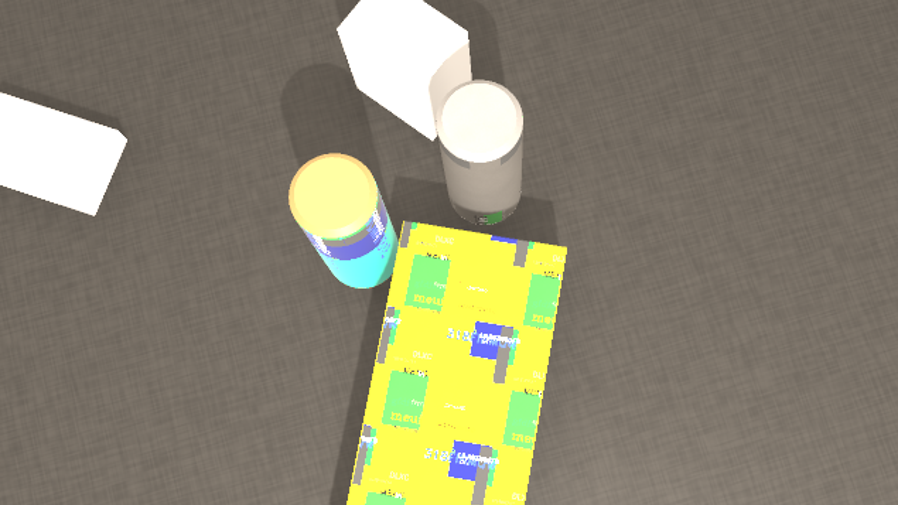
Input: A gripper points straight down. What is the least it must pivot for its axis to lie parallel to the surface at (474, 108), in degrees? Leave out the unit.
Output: 90
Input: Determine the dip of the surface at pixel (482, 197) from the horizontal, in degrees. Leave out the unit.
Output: 90
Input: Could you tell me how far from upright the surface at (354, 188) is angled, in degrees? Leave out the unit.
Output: 90
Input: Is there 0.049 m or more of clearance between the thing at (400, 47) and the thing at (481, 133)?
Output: no
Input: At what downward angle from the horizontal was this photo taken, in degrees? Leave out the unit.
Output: 74
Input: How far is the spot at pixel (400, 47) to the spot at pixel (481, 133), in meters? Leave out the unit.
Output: 0.104
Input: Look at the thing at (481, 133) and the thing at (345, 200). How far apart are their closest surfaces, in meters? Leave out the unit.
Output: 0.046
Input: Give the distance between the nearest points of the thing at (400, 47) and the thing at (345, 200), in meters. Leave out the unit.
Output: 0.073
